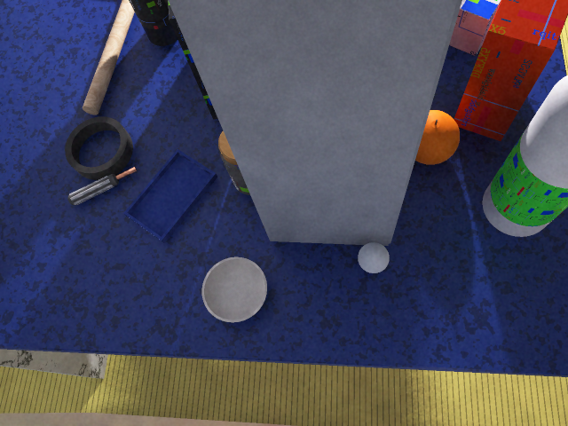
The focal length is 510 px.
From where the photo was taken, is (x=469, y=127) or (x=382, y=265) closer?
(x=382, y=265)

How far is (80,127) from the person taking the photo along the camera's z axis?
2.519 ft

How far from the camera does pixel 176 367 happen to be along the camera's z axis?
53.68 inches

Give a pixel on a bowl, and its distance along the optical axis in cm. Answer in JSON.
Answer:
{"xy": [234, 289], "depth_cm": 67.1}

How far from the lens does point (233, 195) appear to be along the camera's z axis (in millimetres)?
726

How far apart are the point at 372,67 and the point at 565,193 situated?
0.320 m

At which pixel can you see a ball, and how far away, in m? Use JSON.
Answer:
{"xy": [373, 257], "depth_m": 0.631}

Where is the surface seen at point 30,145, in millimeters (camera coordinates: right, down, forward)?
(-398, -105, 794)

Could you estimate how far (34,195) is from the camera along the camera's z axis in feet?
2.496

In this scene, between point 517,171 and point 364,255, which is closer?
point 517,171

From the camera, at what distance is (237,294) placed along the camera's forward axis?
668 millimetres

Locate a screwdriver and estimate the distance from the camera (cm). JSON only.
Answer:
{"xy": [98, 187], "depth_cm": 73.5}

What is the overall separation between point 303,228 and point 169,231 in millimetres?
196

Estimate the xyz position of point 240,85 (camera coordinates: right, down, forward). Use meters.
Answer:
(-0.031, -0.090, 0.358)

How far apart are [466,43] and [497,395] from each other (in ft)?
2.968

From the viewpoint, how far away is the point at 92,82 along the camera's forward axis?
0.796 metres

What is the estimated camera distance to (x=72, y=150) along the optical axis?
2.486 ft

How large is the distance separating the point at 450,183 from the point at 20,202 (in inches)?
24.75

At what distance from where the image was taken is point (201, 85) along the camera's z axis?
69.5 cm

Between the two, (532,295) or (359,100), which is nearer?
(359,100)
